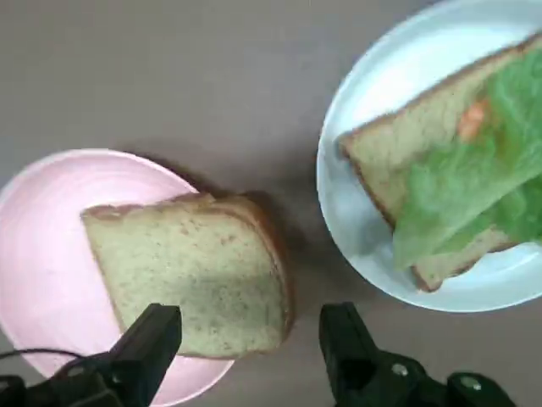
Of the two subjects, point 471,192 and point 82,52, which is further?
point 82,52

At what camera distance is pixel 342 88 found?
188mm

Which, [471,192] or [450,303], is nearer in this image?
[471,192]

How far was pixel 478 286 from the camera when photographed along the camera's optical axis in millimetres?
217

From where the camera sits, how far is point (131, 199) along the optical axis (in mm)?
234

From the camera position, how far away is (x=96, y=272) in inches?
10.03

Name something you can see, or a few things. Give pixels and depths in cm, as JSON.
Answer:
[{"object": "pink plate", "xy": [41, 245], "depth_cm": 25.0}, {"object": "plain bread slice", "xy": [191, 275], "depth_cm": 20.1}, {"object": "white plate", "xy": [356, 211], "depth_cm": 21.4}]

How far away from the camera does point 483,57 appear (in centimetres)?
18.7

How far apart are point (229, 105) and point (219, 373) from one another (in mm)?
188

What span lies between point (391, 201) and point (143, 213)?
152 mm

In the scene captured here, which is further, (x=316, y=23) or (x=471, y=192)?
(x=316, y=23)

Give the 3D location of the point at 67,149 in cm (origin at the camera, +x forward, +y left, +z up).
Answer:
(24.1, 15.3, 4.3)

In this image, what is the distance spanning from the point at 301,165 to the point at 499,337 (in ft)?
0.62

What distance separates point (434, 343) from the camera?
0.792 feet

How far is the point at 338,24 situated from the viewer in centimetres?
20.2

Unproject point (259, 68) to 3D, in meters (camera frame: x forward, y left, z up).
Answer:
(0.213, 0.009, 0.090)

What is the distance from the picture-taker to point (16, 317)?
0.834 feet
